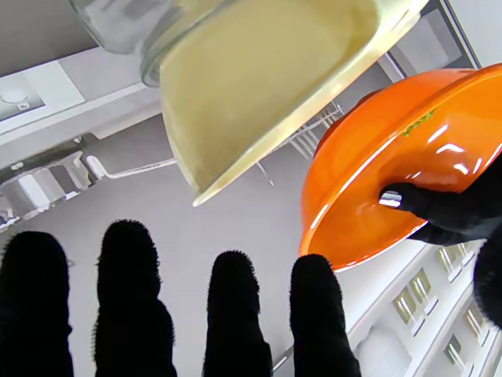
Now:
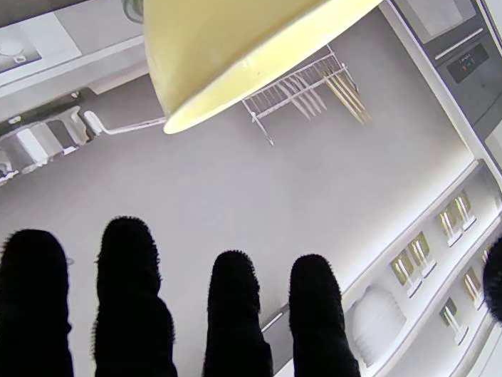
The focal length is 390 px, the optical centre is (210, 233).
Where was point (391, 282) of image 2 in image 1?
[394, 321]
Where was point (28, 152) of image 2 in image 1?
[29, 198]
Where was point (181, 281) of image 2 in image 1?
[184, 326]
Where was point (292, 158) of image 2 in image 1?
[292, 198]
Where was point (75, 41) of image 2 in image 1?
[78, 88]
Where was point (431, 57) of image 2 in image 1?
hidden
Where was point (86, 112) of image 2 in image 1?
[88, 157]
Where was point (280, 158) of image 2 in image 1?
[280, 199]
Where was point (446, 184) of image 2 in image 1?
hidden
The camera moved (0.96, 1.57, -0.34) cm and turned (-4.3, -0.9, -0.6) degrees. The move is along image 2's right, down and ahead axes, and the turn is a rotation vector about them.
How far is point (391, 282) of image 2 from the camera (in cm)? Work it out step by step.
Same point in image 1: (394, 321)
Lens distortion: small
Without the rotation = (394, 321) rotated by (4.3, 0.9, 0.6) degrees = (398, 293)
Parallax in y = 293 − 282 = 11 px
Pixels from centre = 293 − 233 = 60 px
Depth = (focal length × move down − pixels from centre × move ahead) ÷ parallax = (390 × 1.57 − 60 × (-0.34)) ÷ 11 = (612.3 − (-20.4)) ÷ 11 = 632.7 ÷ 11 = 57.5 cm
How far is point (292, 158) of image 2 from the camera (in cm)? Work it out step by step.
Same point in image 1: (292, 198)
Lens distortion: small
Without the rotation = (292, 198) rotated by (4.3, 0.9, 0.6) degrees = (300, 169)
Parallax in y = 169 − 158 = 11 px
Pixels from centre = 169 − 233 = -64 px
Depth = (focal length × move down − pixels from centre × move ahead) ÷ parallax = (390 × 1.57 − (-64) × (-0.34)) ÷ 11 = (612.3 − 21.76) ÷ 11 = 590.54 ÷ 11 = 53.7 cm
